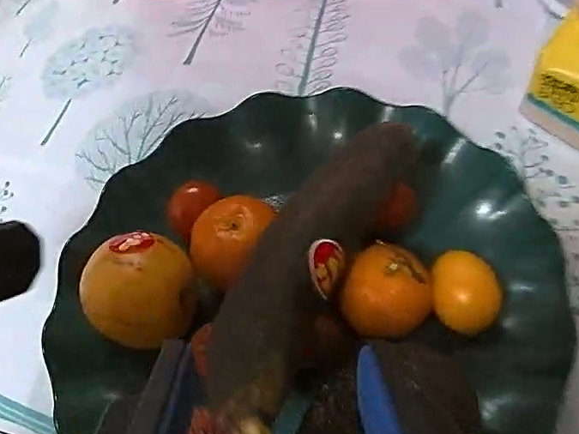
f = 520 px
1. Would denying that the blackened banana at column 317, row 220 is to the left of the large yellow fruit at column 137, row 289 be a mistake?
no
2. Suppose a calibration error shifted a marker from the large yellow fruit at column 137, row 289 to the blackened banana at column 317, row 220. In which direction is the shift, right or left?
right
3. If the photo were mistakenly rotated 180 degrees and then flipped top-to-bottom, which side of centre would the dark green scalloped plate at column 523, row 246 be on, left or right?
left
4. If paint floods the photo upward from the bottom, does the blackened banana at column 317, row 220 stay clear of it longer than the large yellow fruit at column 137, row 289?
yes
5. When a scanner sweeps this picture from top to bottom, does it reach the blackened banana at column 317, row 220 earlier than the large yellow fruit at column 137, row 289?
yes
